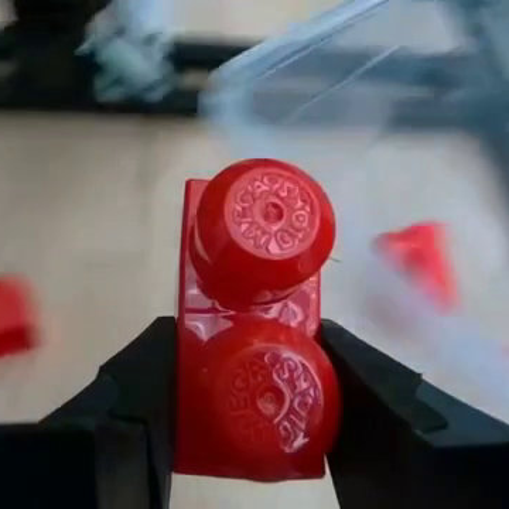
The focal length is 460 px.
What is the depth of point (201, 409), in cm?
7.4
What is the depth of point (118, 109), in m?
0.364
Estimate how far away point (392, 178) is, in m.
0.372
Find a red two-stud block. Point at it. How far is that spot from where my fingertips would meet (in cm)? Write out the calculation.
Where the fingertips would meet: at (256, 333), depth ≈ 10.9 cm
Red two-stud block: at (253, 311), depth ≈ 9.0 cm
Forward = object depth - fingertip depth = 9.0 - 10.9 = -1.9 cm
Right of the fingertips ≈ -0.2 cm
Down from the fingertips ≈ -0.8 cm
Straight-line distance = sqrt(forward^2 + right^2 + down^2) = sqrt((-1.9)^2 + (-0.2)^2 + (-0.8)^2) = 2.1 cm
